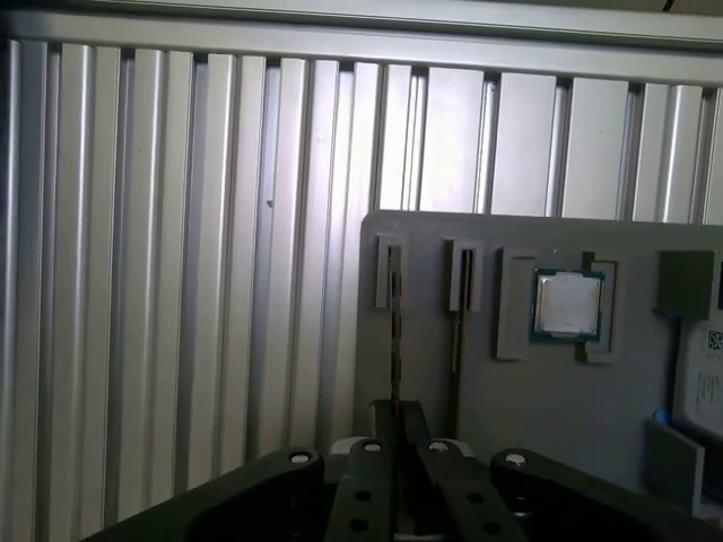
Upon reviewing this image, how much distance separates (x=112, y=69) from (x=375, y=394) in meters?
0.228

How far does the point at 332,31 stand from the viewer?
242 millimetres

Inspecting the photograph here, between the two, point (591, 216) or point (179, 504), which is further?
point (591, 216)

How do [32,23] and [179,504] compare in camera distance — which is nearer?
[179,504]

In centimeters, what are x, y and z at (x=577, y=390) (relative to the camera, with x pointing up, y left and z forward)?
(-6.2, -11.7, 24.0)

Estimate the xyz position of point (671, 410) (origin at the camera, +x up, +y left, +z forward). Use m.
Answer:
(-0.073, -0.168, 0.240)

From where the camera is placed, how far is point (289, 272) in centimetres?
24.4

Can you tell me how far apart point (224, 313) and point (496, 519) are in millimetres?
198

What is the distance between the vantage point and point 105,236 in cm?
24.5

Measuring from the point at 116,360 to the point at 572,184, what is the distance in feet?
0.885

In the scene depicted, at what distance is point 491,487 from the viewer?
0.090m

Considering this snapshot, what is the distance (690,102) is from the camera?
238mm

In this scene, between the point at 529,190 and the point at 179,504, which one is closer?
the point at 179,504

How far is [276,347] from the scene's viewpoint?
24.7 centimetres

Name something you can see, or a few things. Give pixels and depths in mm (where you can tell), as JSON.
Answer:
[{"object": "ram", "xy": [395, 328]}, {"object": "gray tray", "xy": [508, 395], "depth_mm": 241}]

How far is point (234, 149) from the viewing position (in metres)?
0.242

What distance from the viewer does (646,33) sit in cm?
23.5

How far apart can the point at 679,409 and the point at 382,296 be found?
16.5cm
